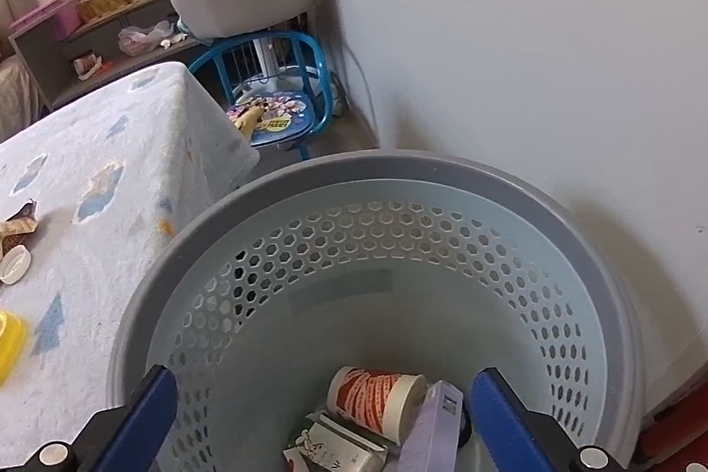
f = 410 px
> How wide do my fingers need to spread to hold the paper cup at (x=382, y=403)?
It measures about 2.2 inches.
